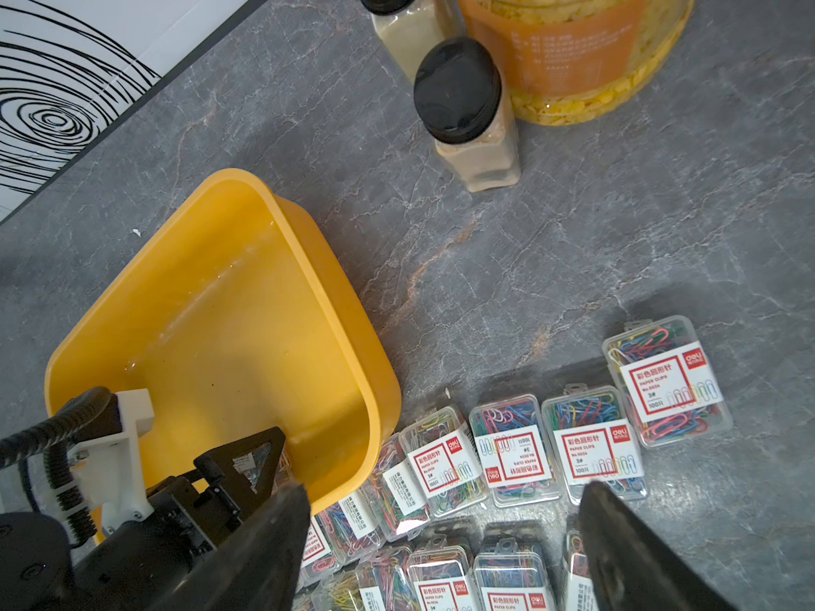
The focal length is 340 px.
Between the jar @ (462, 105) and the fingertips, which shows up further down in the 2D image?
the fingertips
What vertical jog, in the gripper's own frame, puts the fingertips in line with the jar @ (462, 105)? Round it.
9 centimeters up
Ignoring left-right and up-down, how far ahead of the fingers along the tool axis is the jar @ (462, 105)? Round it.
about 12 centimeters
